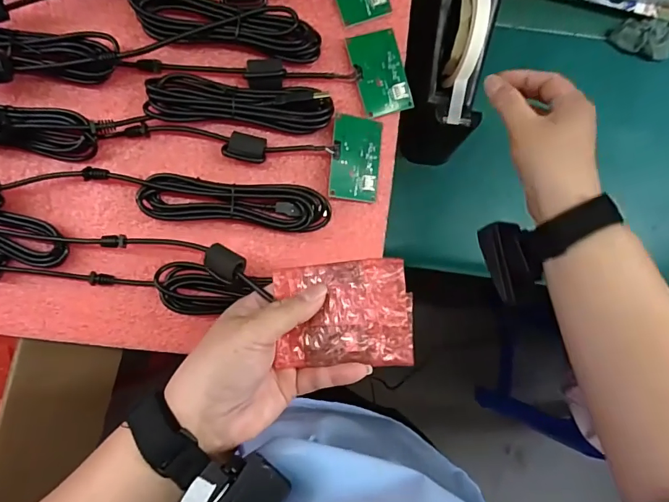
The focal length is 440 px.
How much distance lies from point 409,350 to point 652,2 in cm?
53.1

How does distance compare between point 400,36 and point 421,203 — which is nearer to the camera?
point 400,36

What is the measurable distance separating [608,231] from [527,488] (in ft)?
4.013

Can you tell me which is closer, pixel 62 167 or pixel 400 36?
pixel 62 167

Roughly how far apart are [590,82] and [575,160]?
29.1 centimetres

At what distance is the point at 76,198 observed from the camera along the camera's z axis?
0.348 metres

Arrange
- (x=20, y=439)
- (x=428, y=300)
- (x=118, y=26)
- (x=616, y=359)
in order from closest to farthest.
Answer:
1. (x=616, y=359)
2. (x=118, y=26)
3. (x=20, y=439)
4. (x=428, y=300)

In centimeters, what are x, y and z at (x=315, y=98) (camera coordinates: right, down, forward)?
(-1.6, -12.2, 35.1)

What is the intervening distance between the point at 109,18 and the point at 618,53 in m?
0.568

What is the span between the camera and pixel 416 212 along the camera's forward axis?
61.8 centimetres

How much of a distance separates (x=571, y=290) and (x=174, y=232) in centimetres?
31.5

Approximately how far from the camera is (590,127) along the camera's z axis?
0.359 metres

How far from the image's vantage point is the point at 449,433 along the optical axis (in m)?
1.328

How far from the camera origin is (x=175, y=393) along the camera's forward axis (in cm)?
25.7

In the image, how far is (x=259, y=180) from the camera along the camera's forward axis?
1.205 ft

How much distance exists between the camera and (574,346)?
344mm

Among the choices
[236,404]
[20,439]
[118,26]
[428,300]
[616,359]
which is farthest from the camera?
[428,300]

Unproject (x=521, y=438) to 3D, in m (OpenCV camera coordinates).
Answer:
(0.526, 0.534, 1.304)

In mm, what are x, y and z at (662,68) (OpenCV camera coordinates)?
(385, -215, 556)

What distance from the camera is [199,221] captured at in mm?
362

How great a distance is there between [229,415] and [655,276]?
0.974 ft

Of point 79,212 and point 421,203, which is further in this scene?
point 421,203

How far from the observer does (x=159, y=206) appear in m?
0.350
